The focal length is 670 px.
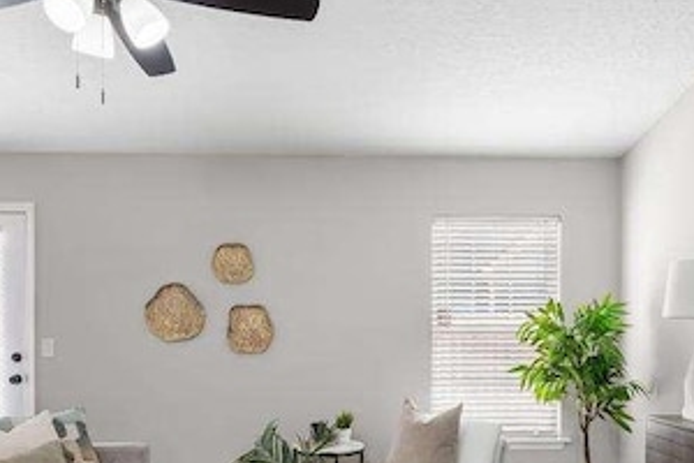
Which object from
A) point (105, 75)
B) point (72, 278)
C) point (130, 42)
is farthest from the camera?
point (72, 278)

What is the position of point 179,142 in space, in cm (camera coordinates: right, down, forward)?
(-115, -58, 476)

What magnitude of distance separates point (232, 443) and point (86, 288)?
59.5 inches

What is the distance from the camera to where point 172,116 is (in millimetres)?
4439

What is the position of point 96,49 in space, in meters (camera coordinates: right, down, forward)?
(-0.87, -0.61, 2.48)

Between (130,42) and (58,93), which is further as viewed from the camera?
(58,93)

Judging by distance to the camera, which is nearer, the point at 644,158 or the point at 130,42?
the point at 130,42

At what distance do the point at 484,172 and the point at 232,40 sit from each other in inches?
81.9

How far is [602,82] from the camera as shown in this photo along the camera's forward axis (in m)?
3.98

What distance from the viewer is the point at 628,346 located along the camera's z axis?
4626 mm

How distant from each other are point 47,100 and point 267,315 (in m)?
1.93

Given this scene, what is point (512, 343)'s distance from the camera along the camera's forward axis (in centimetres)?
477

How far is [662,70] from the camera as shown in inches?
152

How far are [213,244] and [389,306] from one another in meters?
1.34

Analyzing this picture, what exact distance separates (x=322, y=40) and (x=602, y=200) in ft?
8.03

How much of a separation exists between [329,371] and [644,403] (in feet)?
7.05

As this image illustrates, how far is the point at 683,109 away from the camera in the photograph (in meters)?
4.07

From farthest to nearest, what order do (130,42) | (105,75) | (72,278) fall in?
(72,278)
(105,75)
(130,42)

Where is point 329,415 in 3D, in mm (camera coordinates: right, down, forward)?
(-122, 1332, 4654)

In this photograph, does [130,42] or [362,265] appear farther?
[362,265]

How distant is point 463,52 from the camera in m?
3.76

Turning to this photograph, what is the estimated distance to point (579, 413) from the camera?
4.37 metres

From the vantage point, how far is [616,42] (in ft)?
11.9
